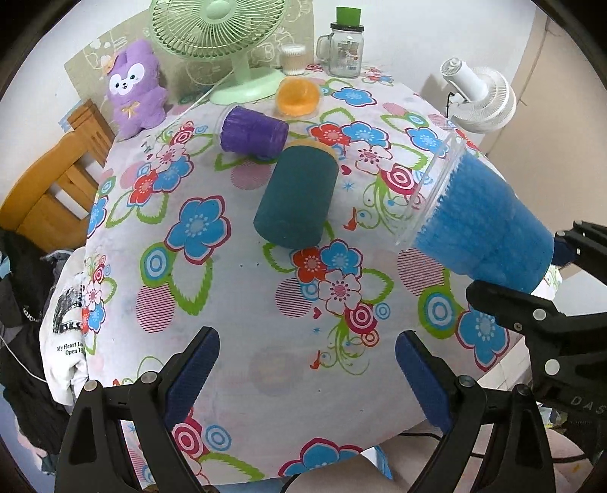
Is the surface at (x=373, y=433) farther from the camera than the surface at (x=373, y=183), or is it the other way around?
[A] the surface at (x=373, y=183) [B] the surface at (x=373, y=433)
[A] the surface at (x=373, y=183)

Is the surface at (x=368, y=315) farther from the camera than the surface at (x=347, y=237), or is it the other way around?
[A] the surface at (x=368, y=315) [B] the surface at (x=347, y=237)
[B] the surface at (x=347, y=237)

Depth of the surface at (x=231, y=251) from the viewer?
[A] 16.2 cm [B] 24.0 cm
[B] 24.0 cm

Quick one: depth of the floral-cloth worktop @ (x=235, y=288)?
[A] 41.3 cm [B] 22.5 cm
[B] 22.5 cm

